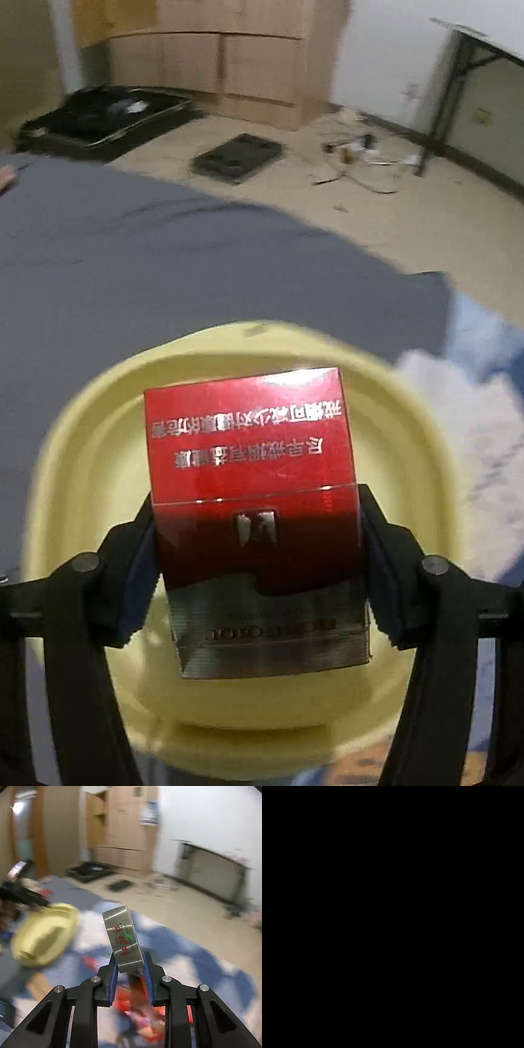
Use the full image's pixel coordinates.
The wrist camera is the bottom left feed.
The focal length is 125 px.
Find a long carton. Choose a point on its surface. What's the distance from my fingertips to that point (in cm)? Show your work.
Where the fingertips would meet: at (130, 957), depth ~ 12.9 cm
Long carton: at (121, 939), depth ~ 9.6 cm
Forward = object depth - fingertip depth = 9.6 - 12.9 = -3.3 cm
Right of the fingertips ~ -0.7 cm
Down from the fingertips ~ -2.4 cm
Distance = sqrt(forward**2 + right**2 + down**2) = sqrt((-3.3)**2 + (-0.7)**2 + (-2.4)**2) = 4.1 cm
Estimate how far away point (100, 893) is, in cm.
162.5
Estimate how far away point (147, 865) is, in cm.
196.4
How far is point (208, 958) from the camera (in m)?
0.35
